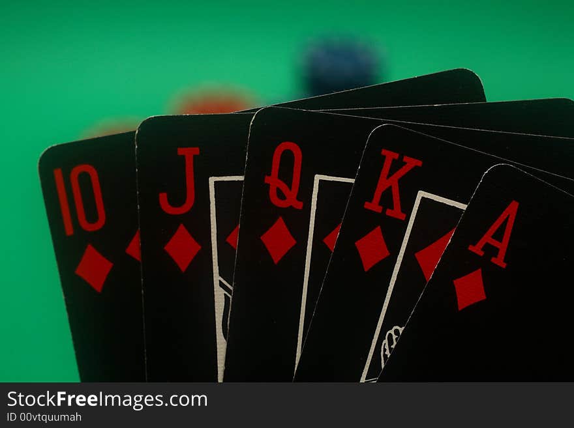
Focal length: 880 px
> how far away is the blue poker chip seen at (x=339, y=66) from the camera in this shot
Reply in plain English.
From the viewpoint of this photo, the blue poker chip seen at (x=339, y=66) is 0.425 m away.
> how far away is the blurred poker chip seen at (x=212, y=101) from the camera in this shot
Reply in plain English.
From the viewpoint of this photo, the blurred poker chip seen at (x=212, y=101) is 0.424 m away.
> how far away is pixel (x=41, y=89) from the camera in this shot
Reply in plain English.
From the viewpoint of this photo, pixel (x=41, y=89) is 0.421 m away.
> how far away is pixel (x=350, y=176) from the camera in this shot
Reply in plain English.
From the viewpoint of this photo, pixel (x=350, y=176) is 0.347 m away.
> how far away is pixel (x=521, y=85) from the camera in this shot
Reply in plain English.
From the viewpoint of this photo, pixel (x=521, y=85) is 0.443 m away.
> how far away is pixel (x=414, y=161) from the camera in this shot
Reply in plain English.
From the viewpoint of this photo, pixel (x=414, y=161) is 0.336 m away.
